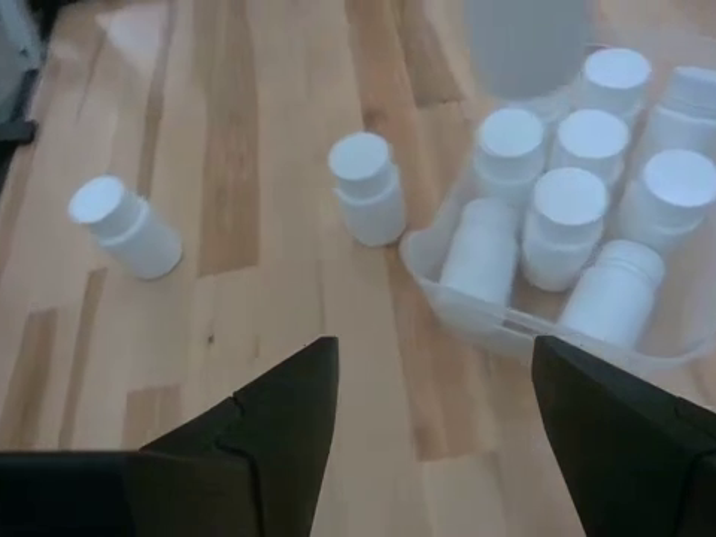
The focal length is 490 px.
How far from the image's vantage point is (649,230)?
0.789 feet

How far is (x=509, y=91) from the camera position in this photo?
0.171m

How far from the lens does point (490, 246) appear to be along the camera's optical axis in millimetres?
266

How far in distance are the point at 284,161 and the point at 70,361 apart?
20.6 centimetres

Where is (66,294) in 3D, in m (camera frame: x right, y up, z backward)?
(-0.213, -0.019, -0.368)

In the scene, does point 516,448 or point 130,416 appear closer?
point 516,448

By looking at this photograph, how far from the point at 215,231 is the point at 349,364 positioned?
15.1 cm

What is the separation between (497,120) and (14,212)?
0.399 meters

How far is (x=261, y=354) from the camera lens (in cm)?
31.0

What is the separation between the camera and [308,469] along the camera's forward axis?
3.25 inches

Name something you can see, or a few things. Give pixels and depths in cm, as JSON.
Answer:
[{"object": "basket", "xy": [472, 305], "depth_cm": 24.1}]

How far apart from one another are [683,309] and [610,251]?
0.064 m

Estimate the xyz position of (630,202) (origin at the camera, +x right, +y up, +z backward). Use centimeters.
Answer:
(14.2, 3.5, -24.3)

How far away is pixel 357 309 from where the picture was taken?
311 mm

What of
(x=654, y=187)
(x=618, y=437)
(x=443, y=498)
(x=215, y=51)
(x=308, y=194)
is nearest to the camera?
(x=618, y=437)

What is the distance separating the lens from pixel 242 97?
1.427 ft

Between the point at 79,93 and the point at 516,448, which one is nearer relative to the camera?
the point at 516,448

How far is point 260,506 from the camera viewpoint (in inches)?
2.46
